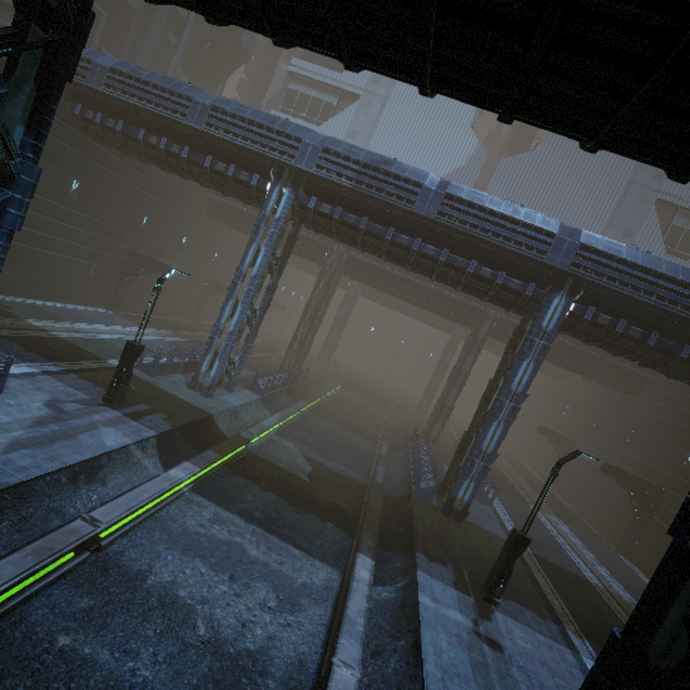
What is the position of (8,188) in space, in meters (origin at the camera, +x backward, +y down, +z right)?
(-7.43, -2.93, -6.34)

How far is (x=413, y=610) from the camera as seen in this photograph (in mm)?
11000

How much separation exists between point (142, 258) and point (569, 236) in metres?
27.2

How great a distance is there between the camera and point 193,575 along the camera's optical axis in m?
9.90

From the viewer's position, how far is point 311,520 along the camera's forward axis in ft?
49.6

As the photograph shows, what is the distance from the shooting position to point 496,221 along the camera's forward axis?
17.7m

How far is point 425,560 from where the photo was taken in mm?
13626

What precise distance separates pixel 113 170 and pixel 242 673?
28.1 metres

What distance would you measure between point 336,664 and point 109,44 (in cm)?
5073

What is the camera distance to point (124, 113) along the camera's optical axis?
2058 centimetres

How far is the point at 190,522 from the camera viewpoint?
467 inches

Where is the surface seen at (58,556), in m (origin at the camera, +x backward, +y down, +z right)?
(-7.87, 4.34, -5.89)

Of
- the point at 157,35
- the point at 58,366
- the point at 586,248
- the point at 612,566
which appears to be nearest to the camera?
the point at 58,366

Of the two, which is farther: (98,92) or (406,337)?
(406,337)

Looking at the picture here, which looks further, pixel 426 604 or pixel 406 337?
pixel 406 337

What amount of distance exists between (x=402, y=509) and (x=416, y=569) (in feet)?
18.5

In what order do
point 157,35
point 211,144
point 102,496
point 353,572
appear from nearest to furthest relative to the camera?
point 102,496, point 353,572, point 211,144, point 157,35

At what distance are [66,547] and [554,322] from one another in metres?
18.6

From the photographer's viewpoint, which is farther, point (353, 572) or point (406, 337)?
point (406, 337)

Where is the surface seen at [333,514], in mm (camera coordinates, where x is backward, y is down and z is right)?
(-16385, 7033, -485)

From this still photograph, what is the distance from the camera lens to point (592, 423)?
120 feet

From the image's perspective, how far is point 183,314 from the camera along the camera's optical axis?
4044cm

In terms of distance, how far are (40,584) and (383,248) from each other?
1684 centimetres
